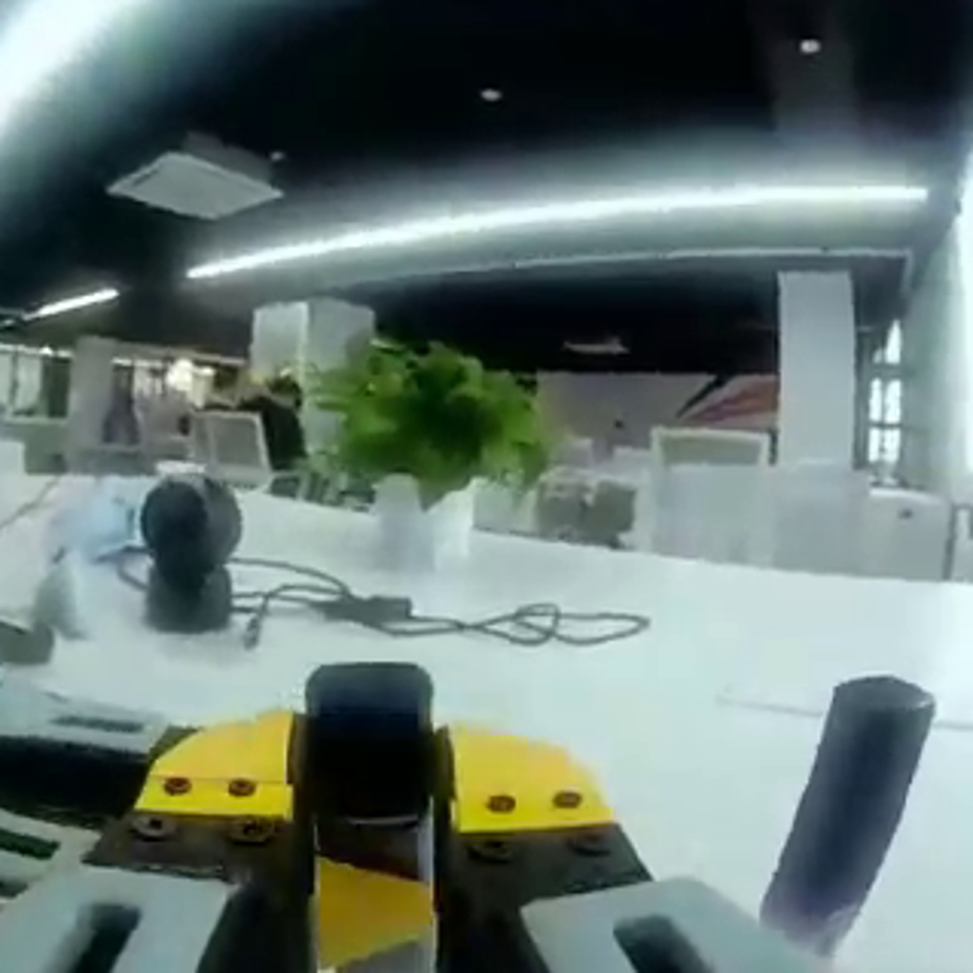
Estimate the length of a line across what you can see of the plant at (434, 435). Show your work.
Actual size ≈ 19.7 cm
Edges: (419, 353), (446, 494)
Apparent size = √((446 - 419)² + (494 - 353)²) = 144 px
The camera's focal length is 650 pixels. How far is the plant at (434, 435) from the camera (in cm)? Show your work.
Depth = focal length × actual size / apparent size = 650 × 19.7 / 144 = 88.9 cm
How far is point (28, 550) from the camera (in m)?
0.750
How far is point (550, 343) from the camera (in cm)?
535.3
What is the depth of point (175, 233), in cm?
471.9
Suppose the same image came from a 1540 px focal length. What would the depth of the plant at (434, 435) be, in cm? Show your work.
Depth = focal length × actual size / apparent size = 1540 × 19.7 / 144 = 210.7 cm
